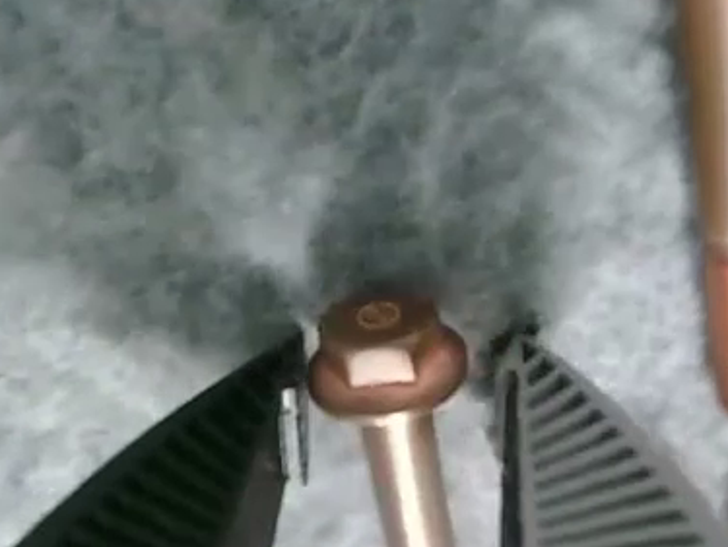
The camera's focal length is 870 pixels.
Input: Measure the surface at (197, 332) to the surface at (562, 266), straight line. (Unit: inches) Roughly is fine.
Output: 2 inches
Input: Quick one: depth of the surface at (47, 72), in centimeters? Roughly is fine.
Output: 10 centimeters
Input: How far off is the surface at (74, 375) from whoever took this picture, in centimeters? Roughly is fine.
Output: 12 centimeters
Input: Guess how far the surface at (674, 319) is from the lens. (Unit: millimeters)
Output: 120 millimeters
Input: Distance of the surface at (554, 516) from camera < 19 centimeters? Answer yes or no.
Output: yes
